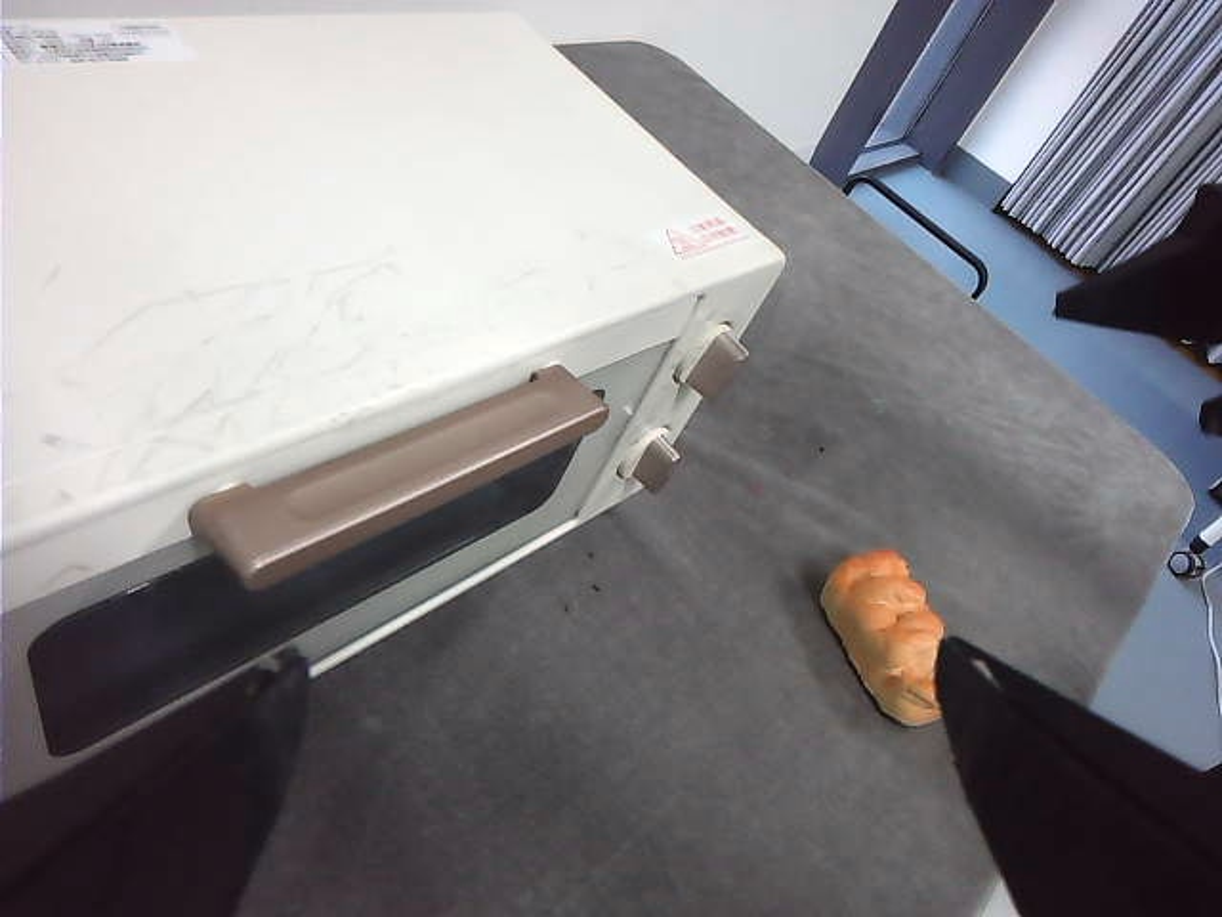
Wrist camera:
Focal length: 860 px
For a two-finger grasp, how wide is the bread?
~2.2 in

What's the overall length of the bread?
~4.1 in

